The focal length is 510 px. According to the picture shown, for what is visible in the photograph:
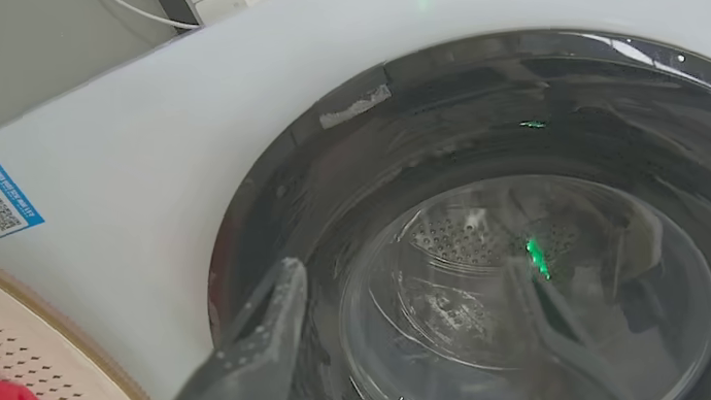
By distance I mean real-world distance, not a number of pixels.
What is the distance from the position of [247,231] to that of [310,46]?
135 mm

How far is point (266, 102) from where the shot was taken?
359mm

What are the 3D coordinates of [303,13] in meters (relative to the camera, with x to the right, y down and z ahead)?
(-0.031, -0.114, 0.327)

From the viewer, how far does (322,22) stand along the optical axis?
326 mm

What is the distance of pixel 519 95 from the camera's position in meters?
0.29

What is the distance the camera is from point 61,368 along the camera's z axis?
1.525ft

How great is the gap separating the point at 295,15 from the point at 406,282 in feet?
0.78

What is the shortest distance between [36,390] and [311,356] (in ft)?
0.89

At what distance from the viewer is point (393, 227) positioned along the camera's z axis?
0.39m

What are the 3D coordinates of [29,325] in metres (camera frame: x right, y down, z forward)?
(-0.268, 0.104, 0.436)

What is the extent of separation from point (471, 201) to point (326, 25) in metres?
0.17

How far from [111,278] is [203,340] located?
98mm

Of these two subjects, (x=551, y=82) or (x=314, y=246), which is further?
(x=314, y=246)

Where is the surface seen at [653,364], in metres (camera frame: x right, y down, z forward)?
(0.263, 0.145, 0.409)

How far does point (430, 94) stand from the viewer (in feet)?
0.99

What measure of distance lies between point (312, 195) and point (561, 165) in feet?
0.55

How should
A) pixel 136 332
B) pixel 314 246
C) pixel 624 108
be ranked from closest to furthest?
pixel 624 108, pixel 314 246, pixel 136 332

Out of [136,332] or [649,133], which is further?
[136,332]

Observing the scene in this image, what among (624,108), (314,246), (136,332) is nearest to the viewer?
(624,108)

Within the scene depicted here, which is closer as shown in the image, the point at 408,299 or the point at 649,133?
the point at 649,133

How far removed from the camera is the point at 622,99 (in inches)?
11.08

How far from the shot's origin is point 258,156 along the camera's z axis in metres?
0.38

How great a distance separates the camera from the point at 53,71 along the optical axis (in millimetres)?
745
